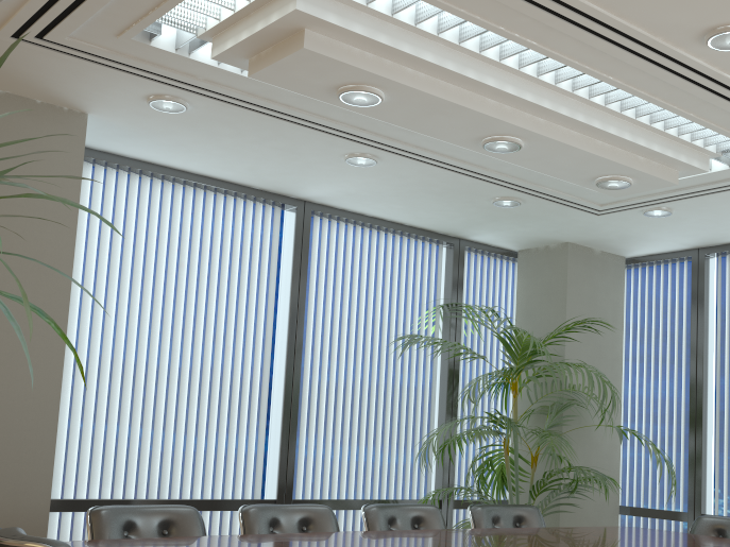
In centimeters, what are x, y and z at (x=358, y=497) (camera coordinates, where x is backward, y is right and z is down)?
(-737, -5, 178)

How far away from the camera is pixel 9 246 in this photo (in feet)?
17.2

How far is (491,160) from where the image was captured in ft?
19.5

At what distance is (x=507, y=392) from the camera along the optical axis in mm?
7982

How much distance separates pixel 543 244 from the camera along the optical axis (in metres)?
8.24

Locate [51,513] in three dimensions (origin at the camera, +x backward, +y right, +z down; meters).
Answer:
(-5.94, -1.97, 1.52)

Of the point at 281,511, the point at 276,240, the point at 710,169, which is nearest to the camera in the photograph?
the point at 281,511

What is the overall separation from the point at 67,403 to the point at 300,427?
1.77 meters

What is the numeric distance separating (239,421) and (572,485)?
2647 mm

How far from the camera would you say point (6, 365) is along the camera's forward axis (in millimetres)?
5150

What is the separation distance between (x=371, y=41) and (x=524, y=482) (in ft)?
16.5

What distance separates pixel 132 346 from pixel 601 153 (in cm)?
334

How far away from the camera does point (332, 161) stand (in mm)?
6208

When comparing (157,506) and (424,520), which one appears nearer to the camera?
(157,506)

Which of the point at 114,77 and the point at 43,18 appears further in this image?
the point at 114,77

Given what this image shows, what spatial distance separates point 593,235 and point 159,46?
14.3ft

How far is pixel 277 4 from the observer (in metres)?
3.96

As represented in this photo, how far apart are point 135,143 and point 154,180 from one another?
0.54 m

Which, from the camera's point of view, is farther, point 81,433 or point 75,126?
point 81,433

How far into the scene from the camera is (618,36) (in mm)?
4056

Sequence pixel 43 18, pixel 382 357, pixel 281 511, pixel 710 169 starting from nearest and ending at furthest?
1. pixel 43 18
2. pixel 281 511
3. pixel 710 169
4. pixel 382 357

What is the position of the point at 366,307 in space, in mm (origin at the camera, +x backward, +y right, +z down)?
(-7679, 11, 281)

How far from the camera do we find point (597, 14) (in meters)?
3.87
